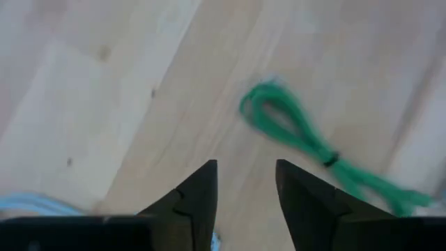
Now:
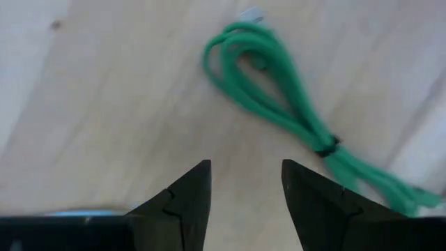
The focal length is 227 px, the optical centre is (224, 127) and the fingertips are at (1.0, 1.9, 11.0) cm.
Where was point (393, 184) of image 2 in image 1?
[388, 187]
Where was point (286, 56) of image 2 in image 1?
[293, 101]
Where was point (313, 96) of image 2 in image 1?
[316, 125]
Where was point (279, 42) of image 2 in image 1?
[288, 93]
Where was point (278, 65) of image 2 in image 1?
[288, 106]
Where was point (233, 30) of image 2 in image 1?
[258, 88]
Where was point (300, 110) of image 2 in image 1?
[307, 134]
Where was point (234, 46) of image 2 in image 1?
[259, 97]
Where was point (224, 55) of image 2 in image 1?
[254, 103]
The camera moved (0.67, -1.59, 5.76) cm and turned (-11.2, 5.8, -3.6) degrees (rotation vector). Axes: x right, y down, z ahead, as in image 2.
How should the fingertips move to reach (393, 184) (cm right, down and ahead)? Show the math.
Same point in image 1: (388, 187)
Lens distortion: small
Without the rotation = (388, 187) rotated by (11.2, -5.8, 3.6) degrees = (348, 148)
Shift in x = 348 - 393 = -45 px
Pixels from centre = 348 - 224 = 124 px
Depth = (focal length · move right - pixels from centre · move ahead) / shift = (227 · 0.67 - 124 · 5.76) / (-45) = (152.09 - 714.24) / (-45) = -562.15 / (-45) = 12.5 cm
Right of the camera = (x - centre x) · depth / focal length = (393 - 224) · 12.5 / 227 = 9.3 cm
Down from the camera = (y - centre y) · depth / focal length = (184 - 127) · 12.5 / 227 = 3.1 cm
Offset = (right, down, depth) - fingertips = (9.3, 3.1, 12.5) - (1.0, 1.9, 11.0) = (8.3, 1.2, 1.5) cm
Is that point where the fingertips would close? no
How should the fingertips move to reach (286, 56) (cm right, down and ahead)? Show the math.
Same point in image 1: (293, 101)
Lens distortion: small
Without the rotation = (293, 101) rotated by (11.2, -5.8, 3.6) degrees = (274, 60)
Shift in x = 274 - 286 = -12 px
Pixels from centre = 274 - 224 = 50 px
Depth = (focal length · move right - pixels from centre · move ahead) / shift = (227 · 0.67 - 50 · 5.76) / (-12) = (152.09 - 288) / (-12) = -135.91 / (-12) = 11.3 cm
Right of the camera = (x - centre x) · depth / focal length = (286 - 224) · 11.3 / 227 = 3.1 cm
Down from the camera = (y - centre y) · depth / focal length = (56 - 127) · 11.3 / 227 = -3.5 cm
Offset = (right, down, depth) - fingertips = (3.1, -3.5, 11.3) - (1.0, 1.9, 11.0) = (2.1, -5.4, 0.3) cm
Is that point where the fingertips would close? no
